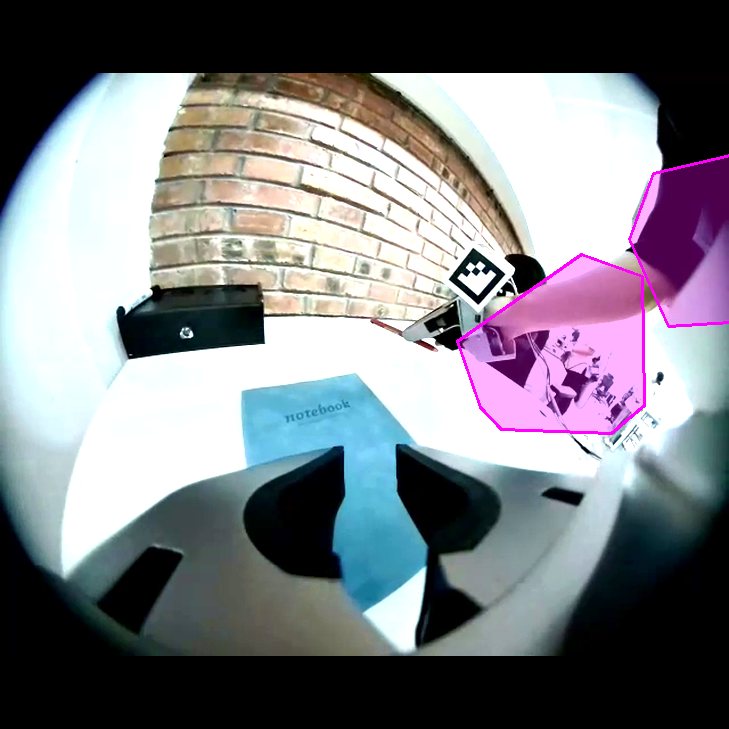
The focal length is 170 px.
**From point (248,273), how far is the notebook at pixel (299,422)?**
~13.4 inches.

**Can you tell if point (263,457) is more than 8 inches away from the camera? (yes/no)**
No.

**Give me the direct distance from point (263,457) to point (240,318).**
~8.4 inches.

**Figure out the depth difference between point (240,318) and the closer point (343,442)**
~3.1 inches.

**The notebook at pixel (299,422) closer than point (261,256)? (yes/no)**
Yes.

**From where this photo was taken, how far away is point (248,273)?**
~11.8 inches.

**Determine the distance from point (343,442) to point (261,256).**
~15.2 inches.

